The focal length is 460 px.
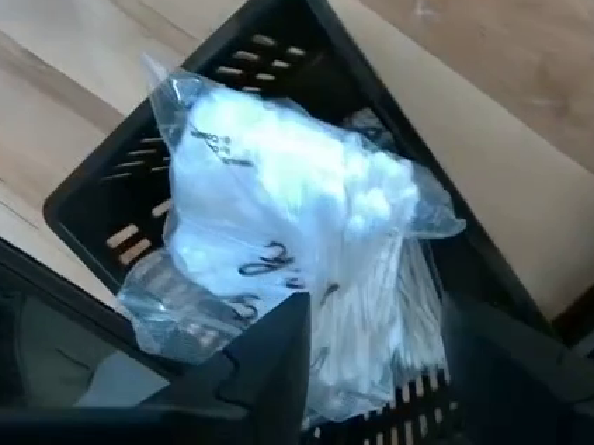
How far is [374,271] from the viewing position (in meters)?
0.125

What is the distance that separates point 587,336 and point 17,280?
26.4 cm

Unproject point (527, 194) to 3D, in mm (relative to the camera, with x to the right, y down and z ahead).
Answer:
(86, -11, 162)

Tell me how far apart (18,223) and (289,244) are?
0.172 meters

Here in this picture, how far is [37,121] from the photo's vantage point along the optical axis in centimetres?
20.7

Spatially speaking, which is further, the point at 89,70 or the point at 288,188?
the point at 89,70

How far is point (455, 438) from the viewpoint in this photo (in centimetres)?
14.5

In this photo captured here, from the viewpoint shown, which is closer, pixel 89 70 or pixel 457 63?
pixel 457 63

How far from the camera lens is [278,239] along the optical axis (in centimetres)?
12.4

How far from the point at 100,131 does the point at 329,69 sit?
0.112m

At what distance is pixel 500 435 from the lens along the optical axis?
0.073 meters

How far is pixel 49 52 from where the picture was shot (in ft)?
0.632

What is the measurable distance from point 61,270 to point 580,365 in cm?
23.6

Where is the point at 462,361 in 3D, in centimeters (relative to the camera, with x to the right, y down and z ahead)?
(3.4, 2.8, 8.8)

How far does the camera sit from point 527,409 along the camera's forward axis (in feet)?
0.211

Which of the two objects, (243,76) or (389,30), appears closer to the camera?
(243,76)

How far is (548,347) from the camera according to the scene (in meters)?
0.070
